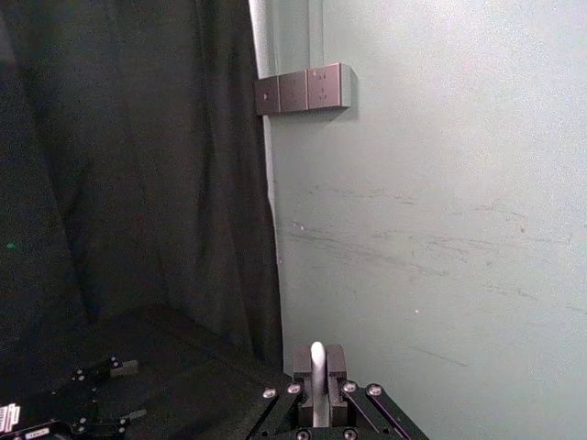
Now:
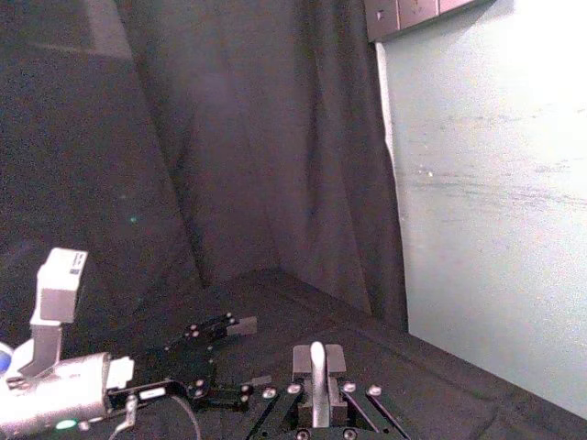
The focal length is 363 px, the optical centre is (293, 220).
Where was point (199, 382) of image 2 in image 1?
[82, 420]
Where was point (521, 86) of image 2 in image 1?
[363, 173]
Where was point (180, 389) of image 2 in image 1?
[64, 427]
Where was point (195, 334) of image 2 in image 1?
[81, 378]
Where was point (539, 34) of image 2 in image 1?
[373, 139]
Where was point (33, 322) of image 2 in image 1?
out of view
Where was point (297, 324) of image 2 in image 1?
[177, 360]
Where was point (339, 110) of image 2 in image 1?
[230, 167]
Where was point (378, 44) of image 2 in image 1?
[265, 116]
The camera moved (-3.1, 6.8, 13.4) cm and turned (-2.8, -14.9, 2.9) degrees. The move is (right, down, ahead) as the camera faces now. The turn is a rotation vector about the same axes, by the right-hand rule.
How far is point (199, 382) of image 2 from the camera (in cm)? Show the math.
In image 1: (82, 420)
Lens distortion: small
With the camera's turn undone = (82, 420) rotated by (2.8, 14.9, -2.9) degrees = (206, 386)
Disparity in x = 206 - 199 = 7 px, too small to triangulate
Depth by eye ~ 33.9 cm
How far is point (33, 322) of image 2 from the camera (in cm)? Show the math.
In image 1: out of view, so can't triangulate
Depth by eye ~ 26.2 cm
